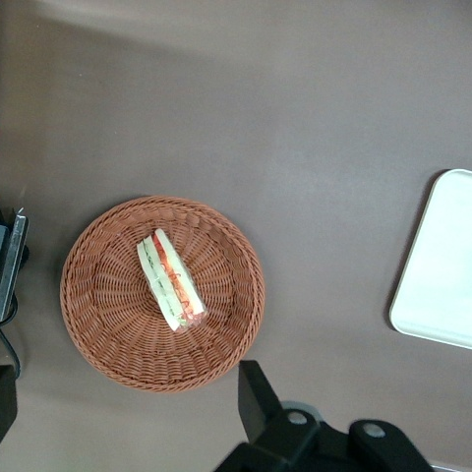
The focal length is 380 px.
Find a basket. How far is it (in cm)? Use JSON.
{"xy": [99, 335], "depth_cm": 58.3}
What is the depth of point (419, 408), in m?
0.631
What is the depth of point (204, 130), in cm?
56.1
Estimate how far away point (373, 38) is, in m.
0.541
